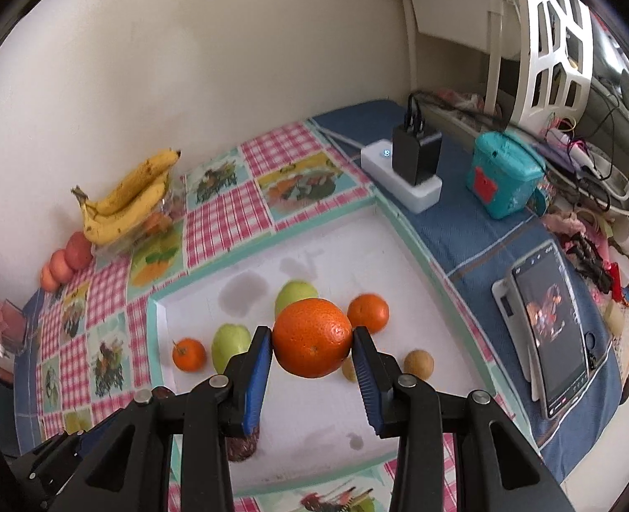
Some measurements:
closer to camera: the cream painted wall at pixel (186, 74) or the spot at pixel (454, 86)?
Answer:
the cream painted wall at pixel (186, 74)
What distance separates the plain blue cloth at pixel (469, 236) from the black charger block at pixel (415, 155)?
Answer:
10.8 cm
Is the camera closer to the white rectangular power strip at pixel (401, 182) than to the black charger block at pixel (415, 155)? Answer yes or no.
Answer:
no
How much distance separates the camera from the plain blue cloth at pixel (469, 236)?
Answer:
24.9 cm
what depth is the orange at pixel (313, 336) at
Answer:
10.4 cm
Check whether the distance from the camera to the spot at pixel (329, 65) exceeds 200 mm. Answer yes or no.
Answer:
yes
